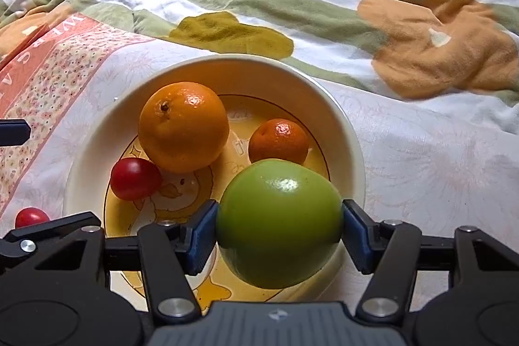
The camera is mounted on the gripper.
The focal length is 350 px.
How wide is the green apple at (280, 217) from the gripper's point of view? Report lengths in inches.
1.8 inches
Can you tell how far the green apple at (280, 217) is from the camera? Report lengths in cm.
11.4 centimetres
